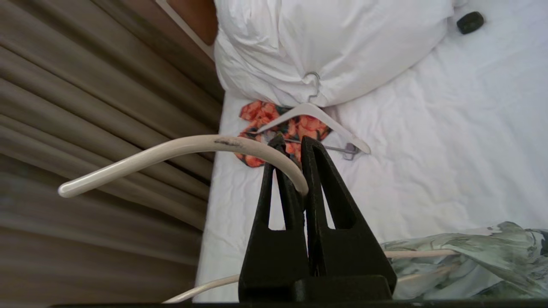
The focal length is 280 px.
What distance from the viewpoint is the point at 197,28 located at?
1.415 meters

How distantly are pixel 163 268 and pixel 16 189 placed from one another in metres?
0.849

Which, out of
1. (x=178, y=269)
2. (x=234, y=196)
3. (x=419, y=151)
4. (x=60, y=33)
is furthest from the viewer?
(x=178, y=269)

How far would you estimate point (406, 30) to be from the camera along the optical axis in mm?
730

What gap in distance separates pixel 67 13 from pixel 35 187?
0.928 metres

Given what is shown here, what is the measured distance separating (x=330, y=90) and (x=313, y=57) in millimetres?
114

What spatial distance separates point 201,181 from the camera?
73.79 inches

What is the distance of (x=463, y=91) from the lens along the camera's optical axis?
698 mm

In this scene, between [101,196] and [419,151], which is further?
[101,196]

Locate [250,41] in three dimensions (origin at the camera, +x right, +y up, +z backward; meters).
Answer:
(-0.081, 0.370, -0.897)

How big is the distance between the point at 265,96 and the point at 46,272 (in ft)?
4.216

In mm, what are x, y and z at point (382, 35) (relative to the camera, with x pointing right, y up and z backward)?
(292, 324, -739)

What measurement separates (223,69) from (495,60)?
951mm

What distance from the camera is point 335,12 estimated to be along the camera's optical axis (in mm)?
751

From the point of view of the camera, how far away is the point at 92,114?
144.2 centimetres

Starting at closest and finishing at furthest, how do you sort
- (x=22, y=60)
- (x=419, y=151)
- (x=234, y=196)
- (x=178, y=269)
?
(x=419, y=151), (x=234, y=196), (x=22, y=60), (x=178, y=269)

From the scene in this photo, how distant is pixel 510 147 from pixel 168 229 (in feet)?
5.723

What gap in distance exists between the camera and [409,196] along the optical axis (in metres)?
0.667

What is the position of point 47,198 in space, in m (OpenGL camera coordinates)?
(-1.102, -0.213, -1.322)

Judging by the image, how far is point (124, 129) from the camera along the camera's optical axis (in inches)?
60.96

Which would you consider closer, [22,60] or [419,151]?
[419,151]

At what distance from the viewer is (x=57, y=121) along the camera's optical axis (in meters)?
1.314
